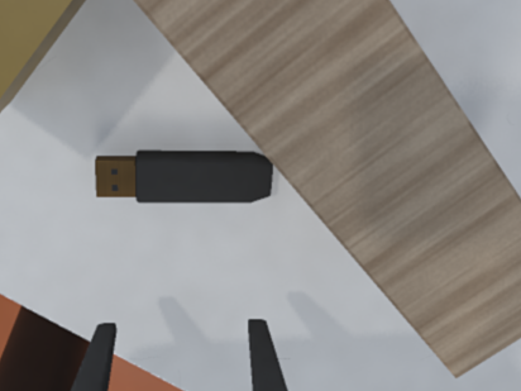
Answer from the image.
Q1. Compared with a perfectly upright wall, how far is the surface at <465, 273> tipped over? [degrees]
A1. 90°.

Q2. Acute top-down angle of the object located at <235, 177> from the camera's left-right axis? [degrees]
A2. 4°.

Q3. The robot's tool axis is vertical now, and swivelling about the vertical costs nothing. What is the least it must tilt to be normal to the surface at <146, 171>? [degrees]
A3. 1°.

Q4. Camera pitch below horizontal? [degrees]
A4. 62°.

